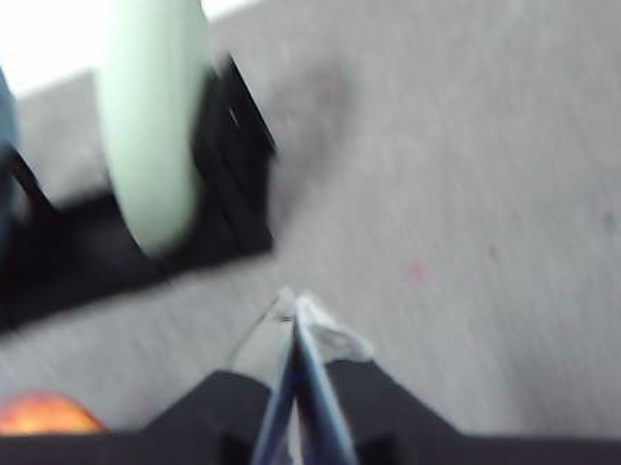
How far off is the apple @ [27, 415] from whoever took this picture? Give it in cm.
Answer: 25.1
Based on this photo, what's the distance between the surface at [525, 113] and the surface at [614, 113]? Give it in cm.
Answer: 4.9
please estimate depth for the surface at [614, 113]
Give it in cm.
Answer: 34.4
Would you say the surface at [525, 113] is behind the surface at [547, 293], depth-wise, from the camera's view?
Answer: yep
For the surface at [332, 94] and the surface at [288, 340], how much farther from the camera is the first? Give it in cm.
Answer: 37.9
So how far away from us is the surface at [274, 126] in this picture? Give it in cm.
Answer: 48.4
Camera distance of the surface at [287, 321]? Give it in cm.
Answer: 11.6
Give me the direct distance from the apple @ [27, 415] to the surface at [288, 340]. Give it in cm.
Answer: 18.5
